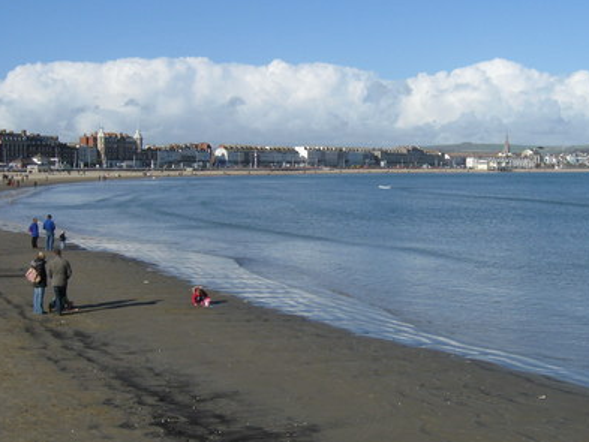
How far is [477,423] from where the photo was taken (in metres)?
9.22

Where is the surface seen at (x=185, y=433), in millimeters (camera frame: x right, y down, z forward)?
(-1150, 2252, 8613)

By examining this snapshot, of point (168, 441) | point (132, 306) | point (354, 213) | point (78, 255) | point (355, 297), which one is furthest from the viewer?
point (354, 213)

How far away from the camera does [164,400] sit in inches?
393

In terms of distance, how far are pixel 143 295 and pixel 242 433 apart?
10.7 metres

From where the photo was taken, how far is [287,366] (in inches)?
476

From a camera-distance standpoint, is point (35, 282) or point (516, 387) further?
point (35, 282)

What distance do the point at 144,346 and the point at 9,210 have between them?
46216mm

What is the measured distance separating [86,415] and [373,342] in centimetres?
638

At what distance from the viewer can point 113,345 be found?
1338 centimetres

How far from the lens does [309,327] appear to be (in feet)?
51.1

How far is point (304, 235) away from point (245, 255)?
934cm

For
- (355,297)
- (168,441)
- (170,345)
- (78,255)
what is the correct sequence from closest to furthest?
1. (168,441)
2. (170,345)
3. (355,297)
4. (78,255)

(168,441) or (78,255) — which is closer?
(168,441)

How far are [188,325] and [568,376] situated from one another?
6998mm

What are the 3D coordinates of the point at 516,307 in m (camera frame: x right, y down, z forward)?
(5.43, 2.13, 19.17)

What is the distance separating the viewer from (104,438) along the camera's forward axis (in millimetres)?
8339

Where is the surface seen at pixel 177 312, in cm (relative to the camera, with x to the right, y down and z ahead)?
(-242, 190, 1677)

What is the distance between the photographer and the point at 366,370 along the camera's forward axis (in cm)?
1189

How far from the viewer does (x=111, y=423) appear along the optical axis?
8890 millimetres

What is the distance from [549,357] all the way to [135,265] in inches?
590

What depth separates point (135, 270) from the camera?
946 inches
